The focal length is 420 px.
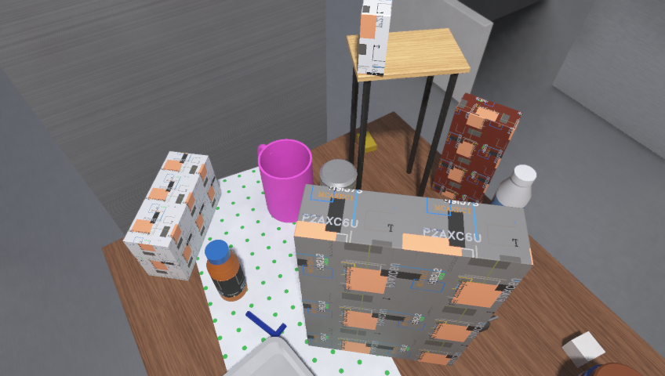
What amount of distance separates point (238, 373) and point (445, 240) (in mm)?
324

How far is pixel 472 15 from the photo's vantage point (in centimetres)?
156.6

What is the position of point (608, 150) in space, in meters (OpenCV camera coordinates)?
(1.078, -0.146, 1.648)

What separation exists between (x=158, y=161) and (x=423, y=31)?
2.256 ft

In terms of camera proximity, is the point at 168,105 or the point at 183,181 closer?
the point at 183,181

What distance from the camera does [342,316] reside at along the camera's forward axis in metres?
0.474

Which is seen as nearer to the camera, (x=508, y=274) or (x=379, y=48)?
(x=508, y=274)

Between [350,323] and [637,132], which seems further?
[637,132]

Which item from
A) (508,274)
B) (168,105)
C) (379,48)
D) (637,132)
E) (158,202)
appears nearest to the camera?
(508,274)

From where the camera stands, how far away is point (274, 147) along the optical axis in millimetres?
660

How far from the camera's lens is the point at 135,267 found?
0.648 m

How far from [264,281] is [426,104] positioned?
1.184ft

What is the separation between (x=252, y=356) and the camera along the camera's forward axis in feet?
1.696

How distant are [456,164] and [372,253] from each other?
36.6cm

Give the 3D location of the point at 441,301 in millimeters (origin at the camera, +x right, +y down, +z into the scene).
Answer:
(106, 111, 410)

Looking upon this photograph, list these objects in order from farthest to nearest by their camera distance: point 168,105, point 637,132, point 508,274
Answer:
1. point 637,132
2. point 168,105
3. point 508,274

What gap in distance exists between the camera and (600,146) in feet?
5.449

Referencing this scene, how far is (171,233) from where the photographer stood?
0.566m

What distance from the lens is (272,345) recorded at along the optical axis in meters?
0.538

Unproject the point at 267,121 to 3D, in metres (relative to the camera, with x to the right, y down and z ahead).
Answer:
(-0.166, -0.172, 1.080)

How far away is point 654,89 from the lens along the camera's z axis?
1540 mm

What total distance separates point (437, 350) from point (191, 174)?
0.420 metres

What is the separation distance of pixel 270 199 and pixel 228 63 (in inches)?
15.31
